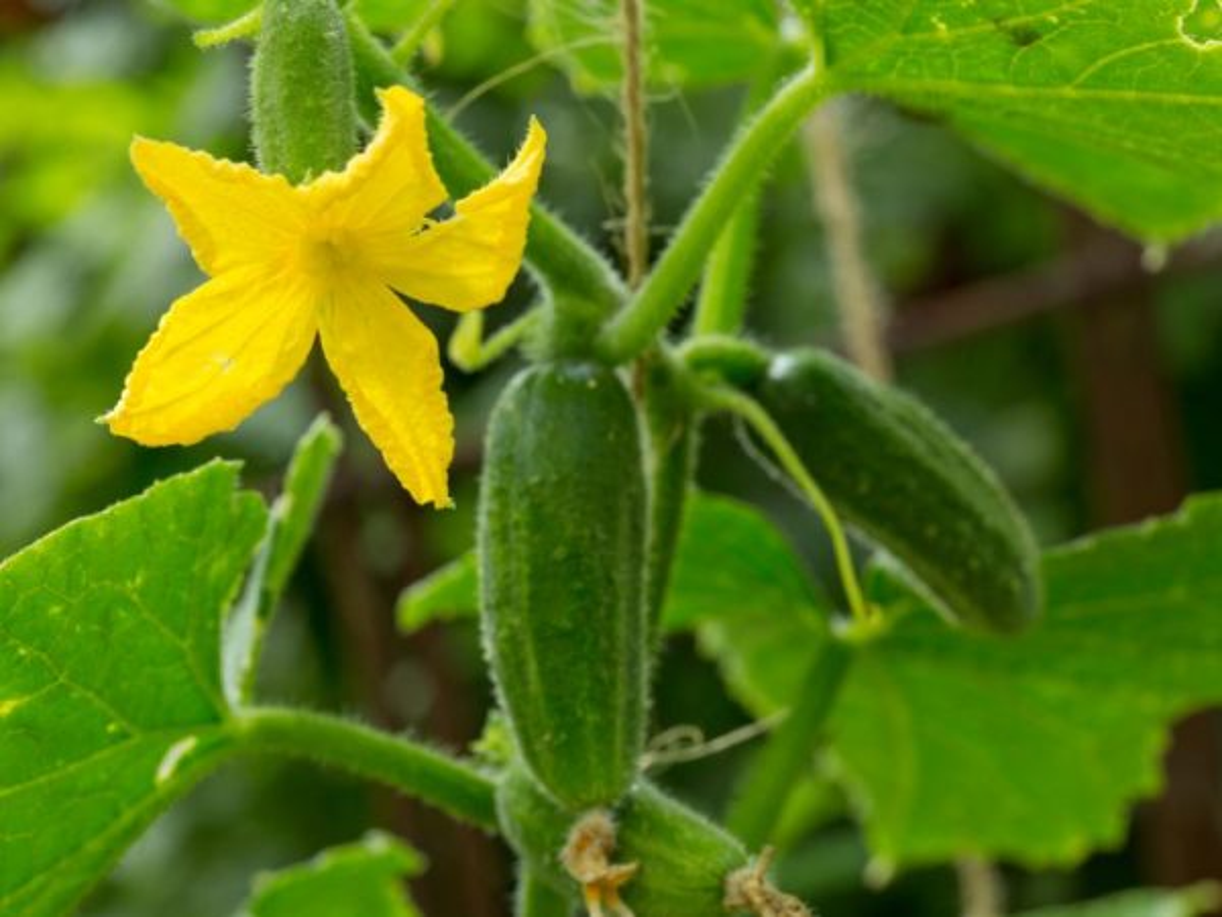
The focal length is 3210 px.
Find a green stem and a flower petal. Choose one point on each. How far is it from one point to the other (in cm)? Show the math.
Green stem: pixel (475, 172), depth ≈ 64.9 cm
Flower petal: pixel (392, 384), depth ≈ 58.4 cm
Difference across the image ≈ 4.6 cm
Depth difference = 64.9 - 58.4 = 6.5 cm
Total distance = √(difference across the image² + depth difference²) = √(4.6² + 6.5²) = 8.0 cm
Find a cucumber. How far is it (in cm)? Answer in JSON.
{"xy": [569, 577], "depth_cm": 64.1}
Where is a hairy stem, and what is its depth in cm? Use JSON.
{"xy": [709, 219], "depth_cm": 65.9}
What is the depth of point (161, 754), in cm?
70.1
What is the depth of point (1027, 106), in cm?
67.6
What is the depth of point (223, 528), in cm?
69.5
